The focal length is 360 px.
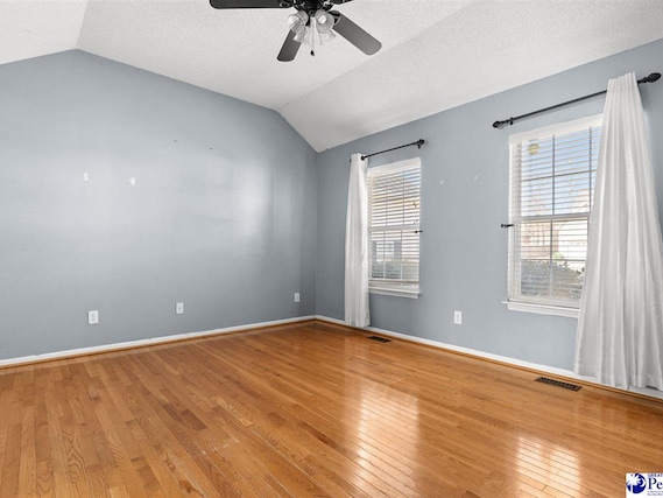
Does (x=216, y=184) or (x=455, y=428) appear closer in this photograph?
(x=455, y=428)

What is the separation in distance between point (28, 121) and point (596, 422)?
5.12 metres

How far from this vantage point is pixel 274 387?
2794mm

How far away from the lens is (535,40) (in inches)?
114

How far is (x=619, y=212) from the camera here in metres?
2.63

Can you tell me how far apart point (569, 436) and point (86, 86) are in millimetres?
4960

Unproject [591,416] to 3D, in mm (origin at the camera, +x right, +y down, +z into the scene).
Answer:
(1672, 1081, 2336)

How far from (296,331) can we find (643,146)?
12.8 feet

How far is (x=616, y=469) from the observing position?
5.80ft

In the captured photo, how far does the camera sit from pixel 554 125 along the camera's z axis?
310 centimetres

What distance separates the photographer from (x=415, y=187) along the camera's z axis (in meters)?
4.27

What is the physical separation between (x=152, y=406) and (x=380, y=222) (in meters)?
3.26

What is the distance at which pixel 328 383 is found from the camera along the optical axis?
9.55 feet

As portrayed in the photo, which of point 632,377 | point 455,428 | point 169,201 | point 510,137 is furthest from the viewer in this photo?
point 169,201

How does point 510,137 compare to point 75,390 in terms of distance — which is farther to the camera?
point 510,137

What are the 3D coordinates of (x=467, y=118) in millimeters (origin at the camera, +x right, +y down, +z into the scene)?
(1400, -1341, 3711)

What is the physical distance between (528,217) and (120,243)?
407cm

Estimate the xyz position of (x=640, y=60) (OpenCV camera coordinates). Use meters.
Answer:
(2.27, -1.39, 2.67)

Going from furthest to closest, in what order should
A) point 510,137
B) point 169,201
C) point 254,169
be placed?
point 254,169 → point 169,201 → point 510,137

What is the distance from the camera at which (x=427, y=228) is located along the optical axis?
4067mm

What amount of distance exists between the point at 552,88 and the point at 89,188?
176 inches

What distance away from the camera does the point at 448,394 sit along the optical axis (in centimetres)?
268
